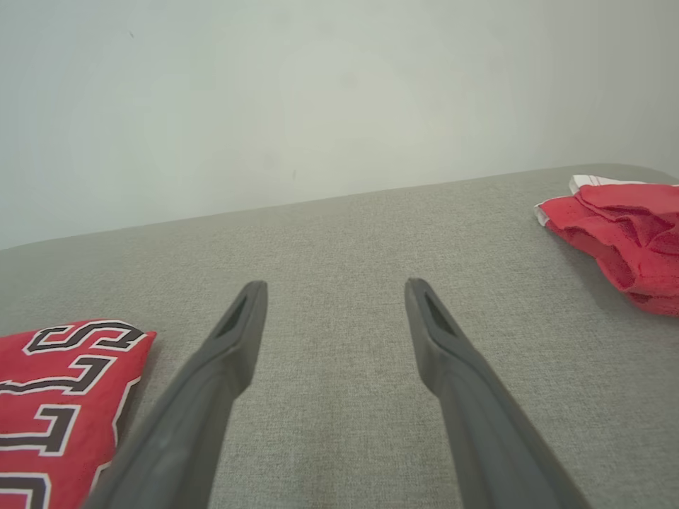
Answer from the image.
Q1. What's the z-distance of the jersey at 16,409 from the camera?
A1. 181 mm

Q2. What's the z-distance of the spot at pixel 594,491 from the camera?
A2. 134 mm

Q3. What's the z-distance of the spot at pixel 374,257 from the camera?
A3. 298 mm

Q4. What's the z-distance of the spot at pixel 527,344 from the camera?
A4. 198 mm

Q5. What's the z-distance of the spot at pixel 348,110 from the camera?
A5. 570 mm

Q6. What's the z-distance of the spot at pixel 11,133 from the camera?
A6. 609 mm

